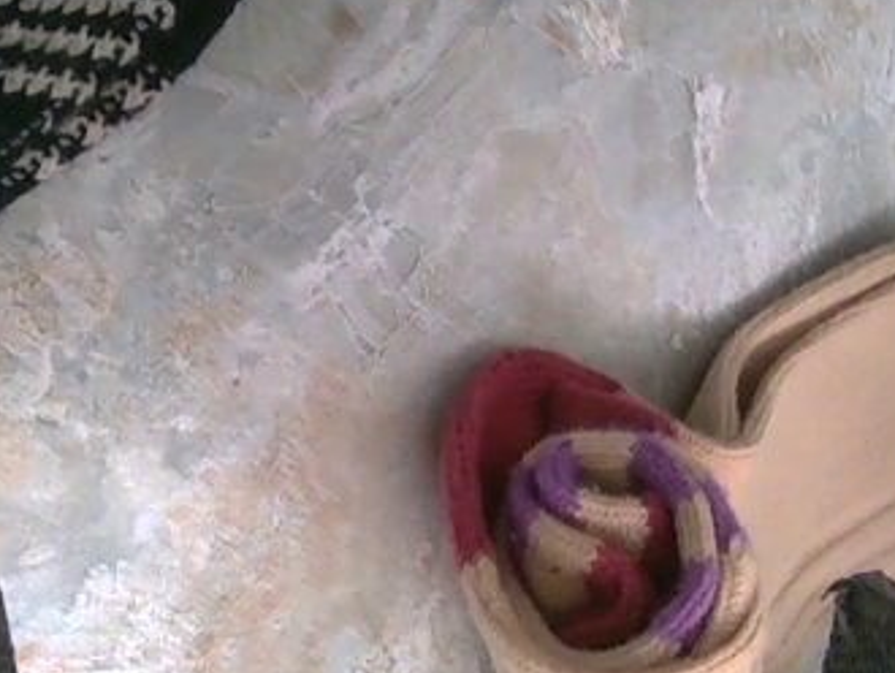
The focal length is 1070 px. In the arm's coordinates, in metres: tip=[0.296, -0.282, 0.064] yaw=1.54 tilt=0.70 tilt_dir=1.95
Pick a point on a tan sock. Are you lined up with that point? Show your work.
Tan sock: pixel (641, 660)
Where the gripper would land if it went straight down: (154, 446)
Offset right in the picture ≈ 0.050 m
Offset up in the picture ≈ -0.030 m
Picture right, in the arm's axes = (cos(yaw), sin(yaw)) = (cos(1.54), sin(1.54)) = (0.031, 1.000)
Picture up, in the arm's axes = (-sin(yaw), cos(yaw)) = (-1.000, 0.031)
Move = offset right × picture right + offset up × picture up = 0.050 × (0.031, 1.000) + (-0.030) × (-1.000, 0.031) = (0.032, 0.049) m
New position = tip + move = (0.296, -0.282) + (0.032, 0.049) = (0.328, -0.233) m
Length of the move = √(0.032² + 0.049²) = 0.059 m
Lined up (within 0.02 m)? 0.059 ≥ 0.02, so no
